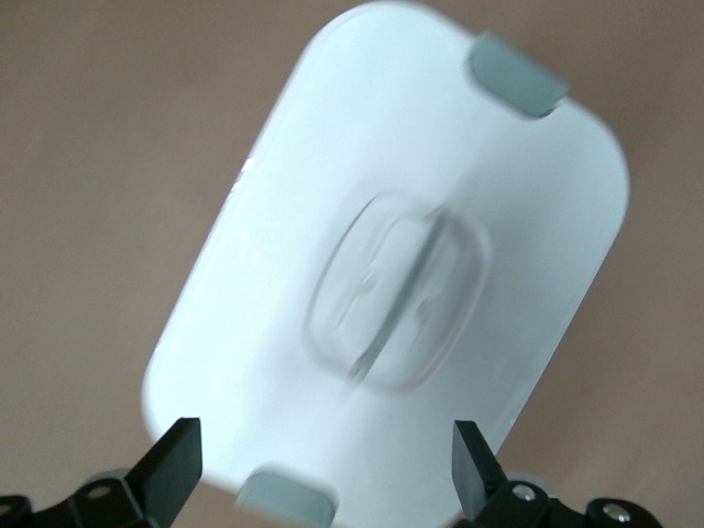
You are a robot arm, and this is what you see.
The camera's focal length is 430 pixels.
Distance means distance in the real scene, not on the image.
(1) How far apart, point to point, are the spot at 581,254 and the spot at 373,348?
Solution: 15.6 cm
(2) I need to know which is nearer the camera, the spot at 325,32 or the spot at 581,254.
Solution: the spot at 325,32
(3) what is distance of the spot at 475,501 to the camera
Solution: 12.0 cm
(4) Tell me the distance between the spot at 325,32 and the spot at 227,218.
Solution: 12.5 cm
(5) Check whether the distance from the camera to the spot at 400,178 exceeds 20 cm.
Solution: yes
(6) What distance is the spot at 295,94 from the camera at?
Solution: 25.2 cm
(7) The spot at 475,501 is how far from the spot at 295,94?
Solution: 22.6 cm
